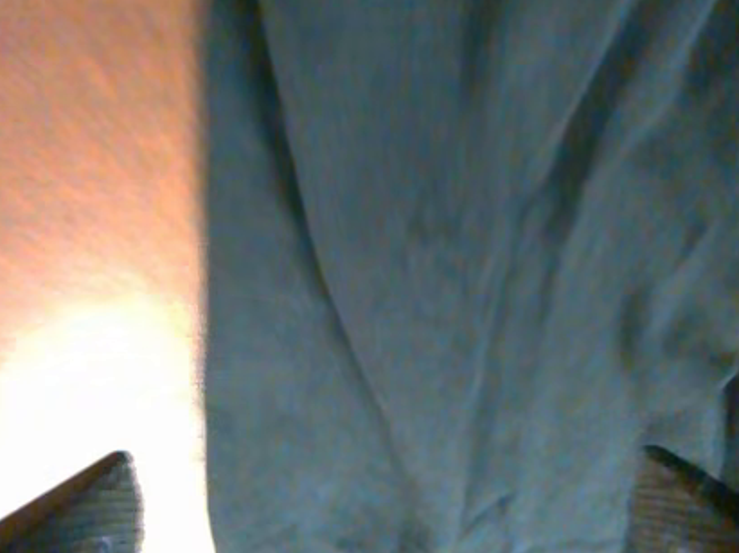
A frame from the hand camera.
Depth of the spot at column 311, row 510 from the viewer (millimeters)? Answer: 231 mm
Compare the depth of the spot at column 106, row 410 and the spot at column 687, row 38; which is closer to the camera? Answer: the spot at column 687, row 38
Let me know whether the spot at column 105, row 148 is farther from the camera than 400 mm. Write 1 for yes and 0 for no. Answer: 0
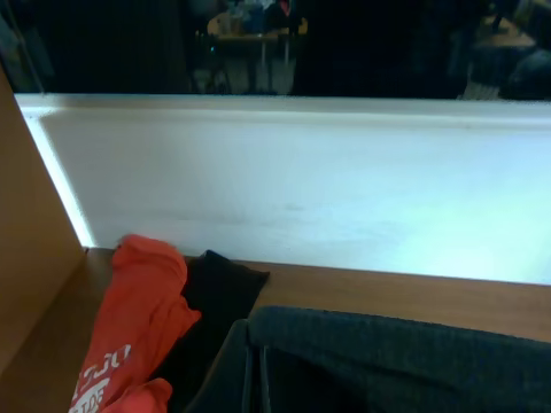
Depth of the spot at column 83, row 53 from the viewer (millimeters)? Answer: 691 mm
Compare the depth of the spot at column 488, row 208 and the spot at column 419, row 40; which is closer to the camera? Answer: the spot at column 419, row 40
Let me know whether the spot at column 312, row 256 is farther from the camera than 400 mm. Write 1 for yes and 0 for no. Answer: 1
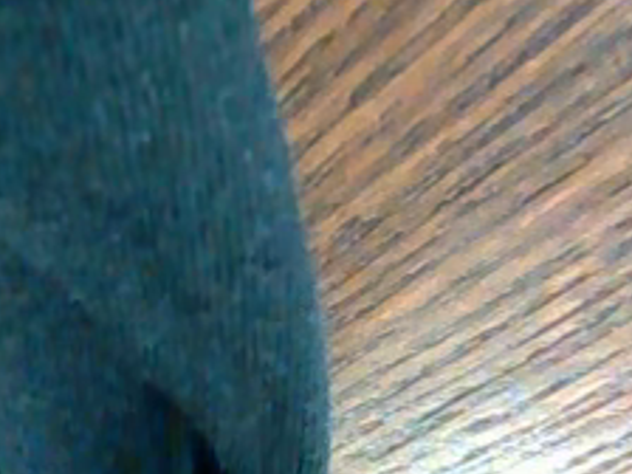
Depth of the spot at column 339, row 221 from the viewer (millimeters)? Answer: 61 mm
Let me know whether the spot at column 438, row 308 is farther from the camera than 140 mm. Write 1 for yes and 0 for no. Answer: 0
